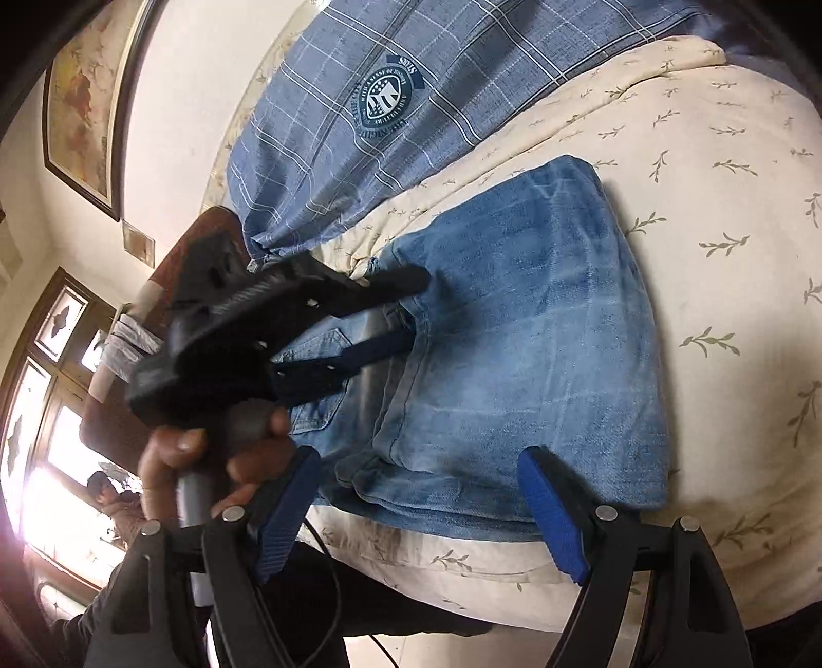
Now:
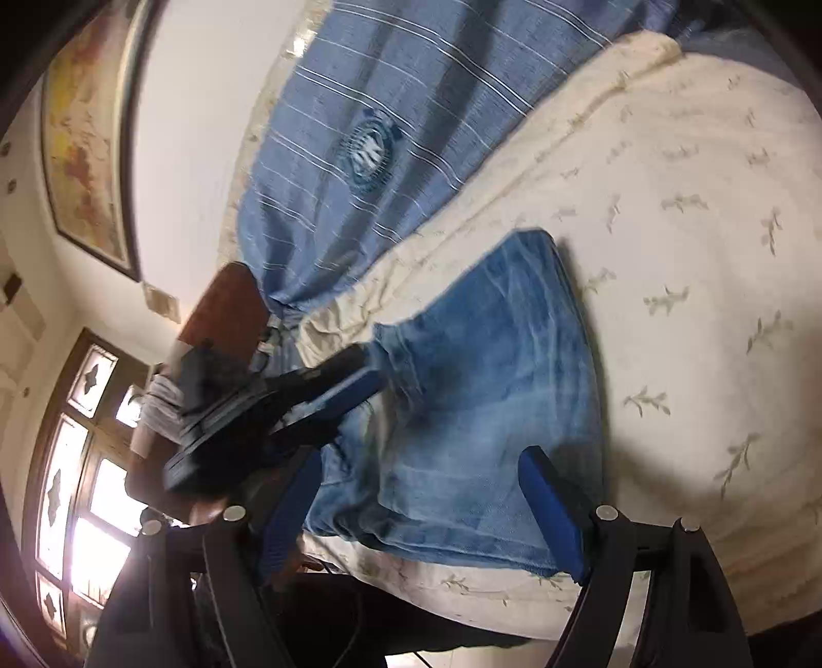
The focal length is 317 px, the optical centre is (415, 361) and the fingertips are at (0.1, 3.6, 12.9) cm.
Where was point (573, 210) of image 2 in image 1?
[613, 162]
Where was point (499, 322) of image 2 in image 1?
[532, 247]
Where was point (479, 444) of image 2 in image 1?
[505, 377]
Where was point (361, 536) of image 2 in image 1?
[334, 494]
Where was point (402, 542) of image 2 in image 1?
[393, 501]
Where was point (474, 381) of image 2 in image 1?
[499, 306]
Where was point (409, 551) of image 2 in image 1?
[400, 514]
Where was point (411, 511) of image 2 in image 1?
[415, 458]
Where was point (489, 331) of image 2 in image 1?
[518, 258]
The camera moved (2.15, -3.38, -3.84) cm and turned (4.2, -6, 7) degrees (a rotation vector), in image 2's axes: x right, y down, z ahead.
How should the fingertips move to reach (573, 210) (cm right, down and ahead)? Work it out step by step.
Match in image 1: (613, 162)
Lens distortion: too large to triangulate
Estimated depth ~ 18.8 cm
Right of the camera ~ 11.3 cm
Down from the camera ~ -10.8 cm
Offset = (right, down, depth) - fingertips = (11.3, -10.8, 18.8) - (0.1, 3.6, 12.9) = (11.2, -14.4, 5.9) cm
Is that point where the fingertips would close? no
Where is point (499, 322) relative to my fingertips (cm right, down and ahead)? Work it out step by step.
Match in image 1: (532, 247)
Lens distortion: too large to triangulate
Estimated depth ~ 18.9 cm
Right of the camera = (x - centre x) * depth / focal length = (499 - 415) * 18.9 / 317 = 5.0 cm
Down from the camera = (y - centre y) * depth / focal length = (322 - 361) * 18.9 / 317 = -2.3 cm
Offset = (right, down, depth) - fingertips = (5.0, -2.3, 18.9) - (0.1, 3.6, 12.9) = (4.9, -5.9, 6.0) cm
Is that point where the fingertips would close? no
